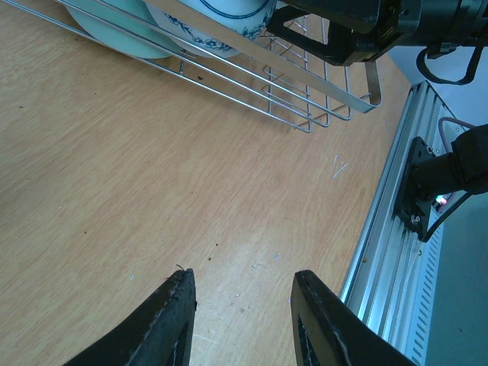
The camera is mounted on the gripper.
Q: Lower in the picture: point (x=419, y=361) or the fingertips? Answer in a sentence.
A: In the picture, point (x=419, y=361) appears lower than the fingertips.
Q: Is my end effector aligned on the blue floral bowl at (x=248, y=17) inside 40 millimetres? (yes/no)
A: no
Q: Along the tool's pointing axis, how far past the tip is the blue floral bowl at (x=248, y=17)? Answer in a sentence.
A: Ignoring sideways offset, the blue floral bowl at (x=248, y=17) is ahead of the fingertips along the tool axis by 0.201 metres.
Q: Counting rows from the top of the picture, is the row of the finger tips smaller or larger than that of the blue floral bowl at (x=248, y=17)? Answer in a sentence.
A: The row number is larger for the finger tips.
